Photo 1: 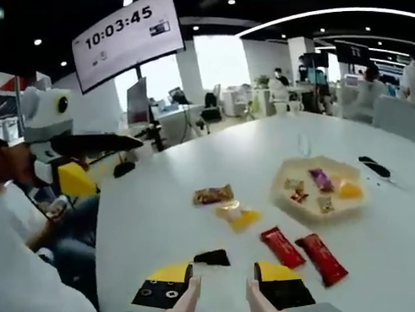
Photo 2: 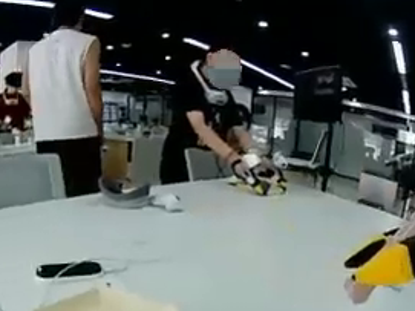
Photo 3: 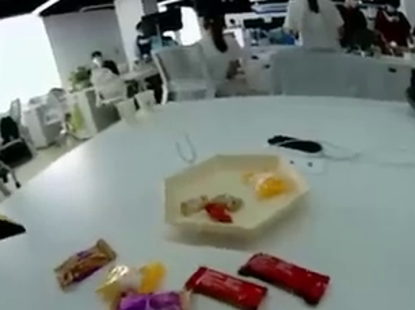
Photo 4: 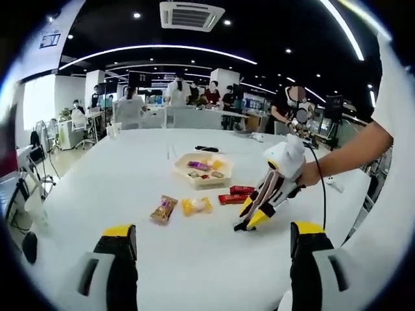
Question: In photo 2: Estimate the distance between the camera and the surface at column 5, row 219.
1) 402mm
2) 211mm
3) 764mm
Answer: 3)

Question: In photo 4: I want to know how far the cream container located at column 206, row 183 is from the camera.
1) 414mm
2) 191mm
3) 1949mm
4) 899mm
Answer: 1)

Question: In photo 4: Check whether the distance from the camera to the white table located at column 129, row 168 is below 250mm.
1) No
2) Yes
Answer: 1)

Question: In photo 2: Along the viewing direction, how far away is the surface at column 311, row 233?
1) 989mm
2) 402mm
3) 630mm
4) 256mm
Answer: 1)

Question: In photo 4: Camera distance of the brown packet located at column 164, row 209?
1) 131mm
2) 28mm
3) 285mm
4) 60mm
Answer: 3)

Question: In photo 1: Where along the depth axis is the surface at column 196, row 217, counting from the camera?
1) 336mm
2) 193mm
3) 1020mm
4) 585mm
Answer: 1)

